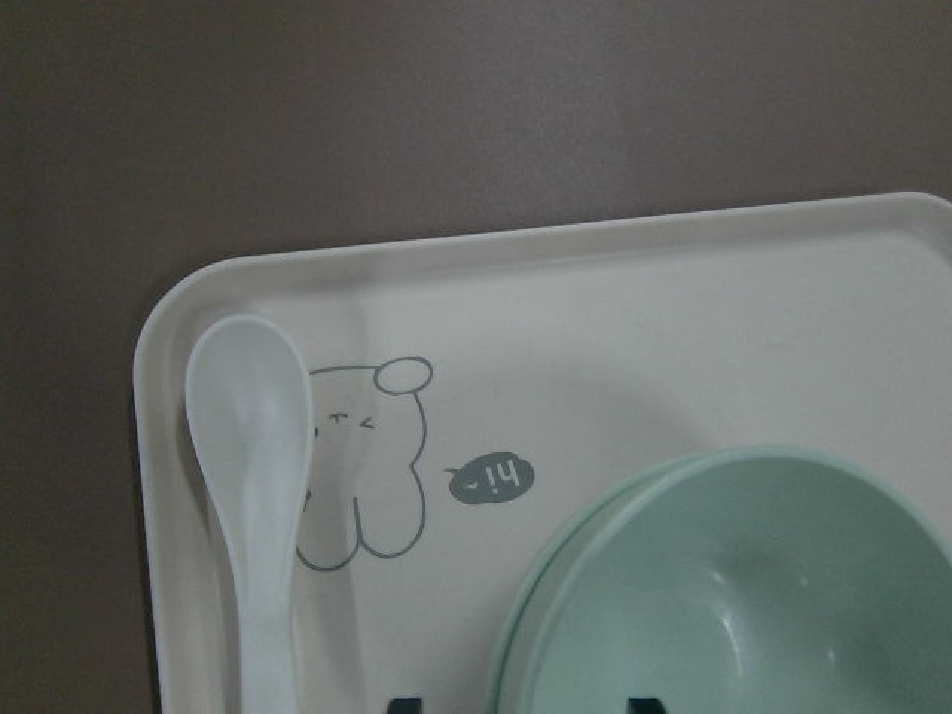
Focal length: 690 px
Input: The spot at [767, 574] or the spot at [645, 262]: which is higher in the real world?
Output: spot at [767, 574]
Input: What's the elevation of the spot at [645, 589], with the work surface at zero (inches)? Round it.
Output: 1
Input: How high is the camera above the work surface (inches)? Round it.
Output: 9
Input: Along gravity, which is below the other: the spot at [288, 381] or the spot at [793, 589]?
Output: spot at [288, 381]
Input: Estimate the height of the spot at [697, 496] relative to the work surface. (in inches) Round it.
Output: 2
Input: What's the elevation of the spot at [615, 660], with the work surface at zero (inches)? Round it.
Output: 1
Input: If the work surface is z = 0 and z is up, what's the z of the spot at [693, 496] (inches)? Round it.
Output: 2
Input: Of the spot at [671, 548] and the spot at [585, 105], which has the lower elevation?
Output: spot at [585, 105]
